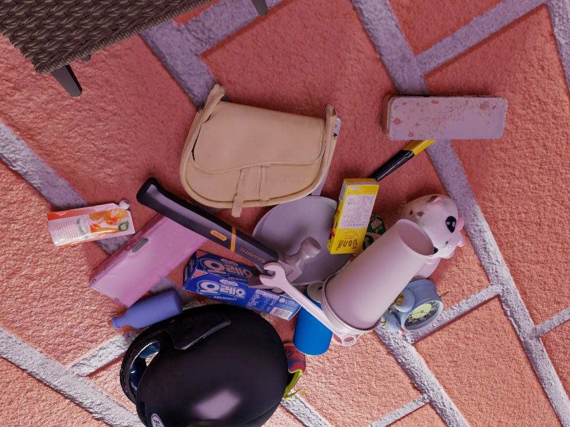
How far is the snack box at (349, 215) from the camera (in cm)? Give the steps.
Opposite edges: (362, 178), (343, 254)
Actual size ≈ 14.0 cm
Size in the image = √((362 − 343)² + (254 − 178)²) = 78 px
Focal length ≈ 540 px
Depth = focal length × actual size / size in the image = 540 × 14.0 / 78 = 96.9 cm
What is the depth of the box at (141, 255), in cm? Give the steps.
Opposite edges: (103, 294), (183, 226)
Actual size ≈ 18.3 cm
Size in the image = √((183 − 103)² + (294 − 226)²) = 105 px
Depth = focal length × actual size / size in the image = 540 × 18.3 / 105 = 94.1 cm
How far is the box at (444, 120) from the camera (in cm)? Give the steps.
Opposite edges: (382, 117), (505, 117)
Actual size ≈ 21.1 cm
Size in the image = 505 − 382 = 123 px
Depth = focal length × actual size / size in the image = 540 × 21.1 / 123 = 92.6 cm
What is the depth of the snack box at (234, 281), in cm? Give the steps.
Opposite edges: (184, 267), (299, 304)
Actual size ≈ 22.9 cm
Size in the image = √((299 − 184)² + (304 − 267)²) = 121 px
Depth = focal length × actual size / size in the image = 540 × 22.9 / 121 = 102.2 cm
